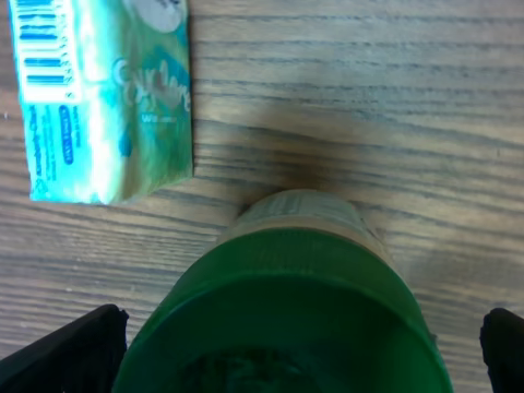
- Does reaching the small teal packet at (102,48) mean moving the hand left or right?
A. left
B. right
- A
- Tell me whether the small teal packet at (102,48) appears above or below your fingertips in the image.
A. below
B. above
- B
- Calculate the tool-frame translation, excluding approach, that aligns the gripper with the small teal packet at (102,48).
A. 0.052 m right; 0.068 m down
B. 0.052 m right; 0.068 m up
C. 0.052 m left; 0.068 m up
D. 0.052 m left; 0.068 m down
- C
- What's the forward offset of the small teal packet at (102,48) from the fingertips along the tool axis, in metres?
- 0.022 m
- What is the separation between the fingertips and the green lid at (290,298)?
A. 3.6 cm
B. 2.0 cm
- A
